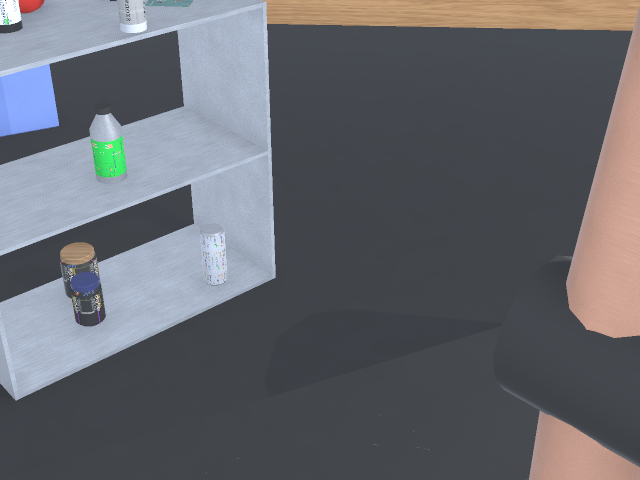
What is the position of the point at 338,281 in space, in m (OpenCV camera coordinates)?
(0.042, 0.094, 2.113)

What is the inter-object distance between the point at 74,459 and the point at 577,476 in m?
0.424

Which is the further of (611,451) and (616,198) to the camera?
(611,451)

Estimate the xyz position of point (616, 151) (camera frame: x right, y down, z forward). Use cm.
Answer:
(16.6, -5.0, 52.6)

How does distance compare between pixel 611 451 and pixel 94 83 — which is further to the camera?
pixel 94 83

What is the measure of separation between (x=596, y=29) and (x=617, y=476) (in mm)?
3223

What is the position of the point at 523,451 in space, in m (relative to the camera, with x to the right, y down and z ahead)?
(0.175, 0.181, 0.804)

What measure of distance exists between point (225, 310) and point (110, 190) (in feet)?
1.254

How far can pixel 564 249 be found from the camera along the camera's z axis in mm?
2225

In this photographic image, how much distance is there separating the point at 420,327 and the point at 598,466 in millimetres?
1374

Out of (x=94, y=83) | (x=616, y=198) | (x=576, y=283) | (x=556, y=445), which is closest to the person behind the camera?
(x=616, y=198)

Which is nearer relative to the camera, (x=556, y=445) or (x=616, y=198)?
(x=616, y=198)

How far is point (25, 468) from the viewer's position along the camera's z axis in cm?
162.5

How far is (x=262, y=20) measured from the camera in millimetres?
1809

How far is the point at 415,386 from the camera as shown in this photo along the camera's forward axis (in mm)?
877

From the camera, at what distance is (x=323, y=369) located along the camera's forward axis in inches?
72.82

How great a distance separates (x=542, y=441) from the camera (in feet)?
2.035

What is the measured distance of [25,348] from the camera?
6.220 ft

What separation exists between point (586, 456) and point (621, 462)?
22 mm

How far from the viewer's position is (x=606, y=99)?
298.8cm

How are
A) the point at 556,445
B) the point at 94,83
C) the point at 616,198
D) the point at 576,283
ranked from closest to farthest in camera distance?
the point at 616,198, the point at 576,283, the point at 556,445, the point at 94,83

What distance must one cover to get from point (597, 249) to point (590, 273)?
0.016 metres

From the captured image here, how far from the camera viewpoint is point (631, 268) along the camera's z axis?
0.531m
